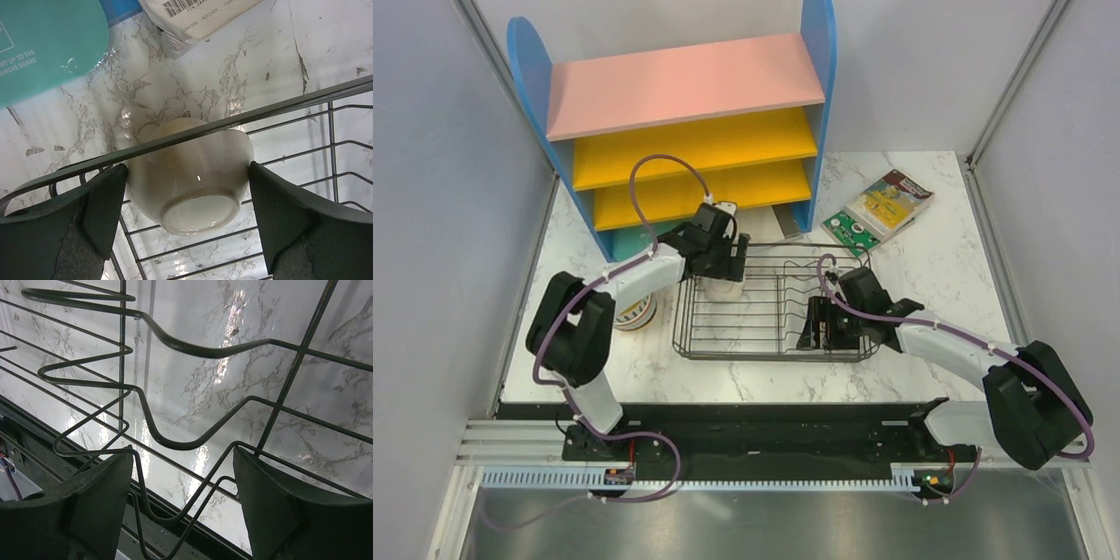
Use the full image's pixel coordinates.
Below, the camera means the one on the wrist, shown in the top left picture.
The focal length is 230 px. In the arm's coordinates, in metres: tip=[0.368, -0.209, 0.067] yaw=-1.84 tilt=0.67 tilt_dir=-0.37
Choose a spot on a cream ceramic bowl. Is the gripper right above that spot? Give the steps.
Cream ceramic bowl: at (195, 201)
Spot straight below the gripper: (187, 169)
Error right in the image ~ 0.003 m
Error up in the image ~ -0.011 m
Image right, in the arm's axes = (cos(yaw), sin(yaw)) = (cos(-1.84), sin(-1.84)) = (-0.266, -0.964)
Image up, in the arm's axes = (-sin(yaw), cos(yaw)) = (0.964, -0.266)
Move = error right * image right + error up * image up = 0.003 * (-0.266, -0.964) + (-0.011) * (0.964, -0.266) = (-0.011, 0.000) m
Goal = tip + move = (0.368, -0.209) + (-0.011, 0.000) = (0.357, -0.209) m
Distance to move = sqrt((-0.011)**2 + 0.000**2) = 0.011 m
Lined up (within 0.02 m)? 0.011 < 0.02, so yes
